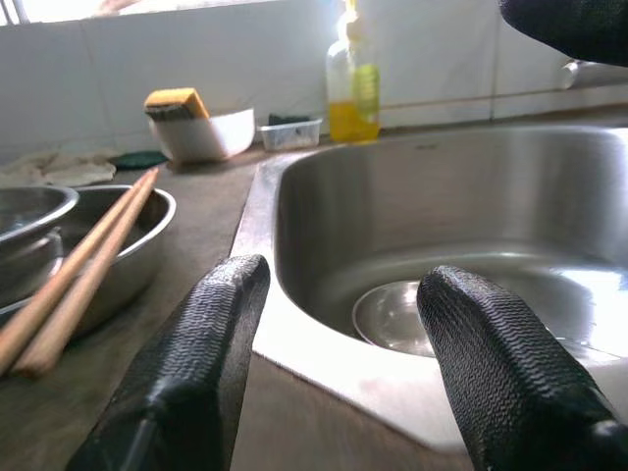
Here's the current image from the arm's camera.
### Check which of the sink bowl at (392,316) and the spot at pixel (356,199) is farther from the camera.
The spot at pixel (356,199)

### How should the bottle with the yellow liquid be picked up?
Grip it gently around its body and keep it upright so the liquid doesn't spill.

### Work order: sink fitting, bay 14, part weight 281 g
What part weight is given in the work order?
281 g

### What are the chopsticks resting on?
The chopsticks are resting on the metal bowls at the left.

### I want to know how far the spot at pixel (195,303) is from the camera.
Around 7.1 centimetres

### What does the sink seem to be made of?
Stainless steel

